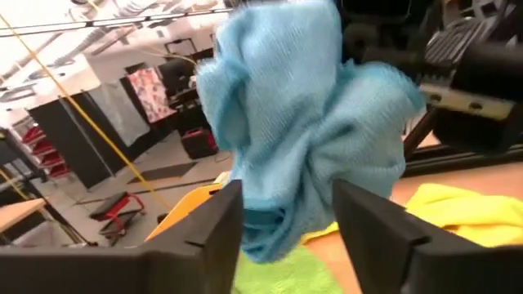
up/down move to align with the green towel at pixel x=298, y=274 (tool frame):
0.245 m down.
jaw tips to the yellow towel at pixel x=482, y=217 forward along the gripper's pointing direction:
0.169 m.
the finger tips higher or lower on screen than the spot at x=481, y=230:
Higher.
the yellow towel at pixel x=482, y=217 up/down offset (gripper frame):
0.127 m down.
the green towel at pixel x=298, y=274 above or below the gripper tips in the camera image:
Below.
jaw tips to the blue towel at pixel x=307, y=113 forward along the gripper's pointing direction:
0.019 m.
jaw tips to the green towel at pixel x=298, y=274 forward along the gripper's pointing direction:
0.201 m.
